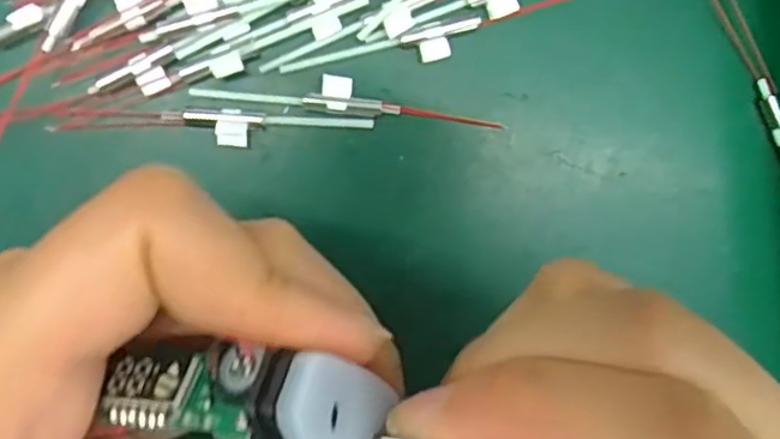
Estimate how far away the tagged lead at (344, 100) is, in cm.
20.2
